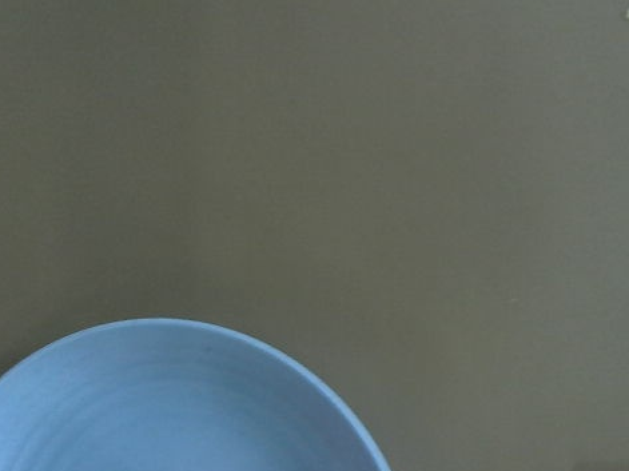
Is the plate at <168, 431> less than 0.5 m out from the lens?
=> Yes.
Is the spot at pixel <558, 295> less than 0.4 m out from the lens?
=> Yes.
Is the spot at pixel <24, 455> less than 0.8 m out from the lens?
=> Yes.
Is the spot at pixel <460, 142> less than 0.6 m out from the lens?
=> Yes.
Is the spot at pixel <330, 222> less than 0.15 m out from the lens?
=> No.
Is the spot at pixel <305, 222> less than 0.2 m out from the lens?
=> No.
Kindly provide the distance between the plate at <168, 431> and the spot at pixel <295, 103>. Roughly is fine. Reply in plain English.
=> Between the plate at <168, 431> and the spot at pixel <295, 103>, the distance is 0.18 m.
